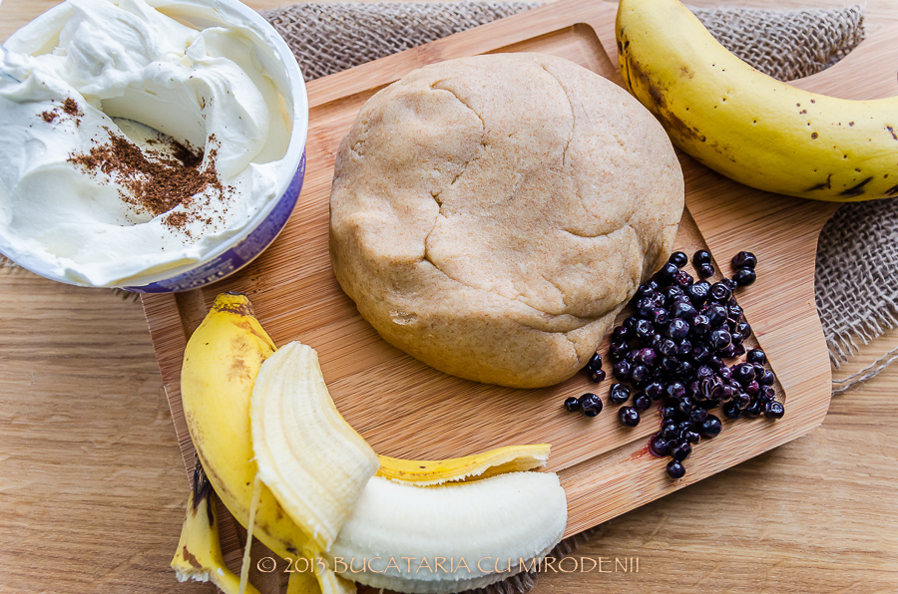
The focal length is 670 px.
[request] From this vantage point, how far off is the pile of blueberry? Answer in a sentence.
[reply] The range from the camera to the pile of blueberry is 9.6 in.
[request] From this vantage point, how far off is the round dough ball at pixel (501, 212)? Answer in a sentence.
[reply] The range from the camera to the round dough ball at pixel (501, 212) is 9.0 in.
[request] From this vantage point, how far off is the brown spice powder? Answer in a sentence.
[reply] The range from the camera to the brown spice powder is 8.7 in.
[request] From this vantage point, how far off is the spot at (284, 253)? Answer in a sentence.
[reply] The range from the camera to the spot at (284, 253) is 10.3 in.
[request] From this vantage point, how far off is the spot at (486, 195)? Answer in a sentence.
[reply] The range from the camera to the spot at (486, 195) is 9.1 in.
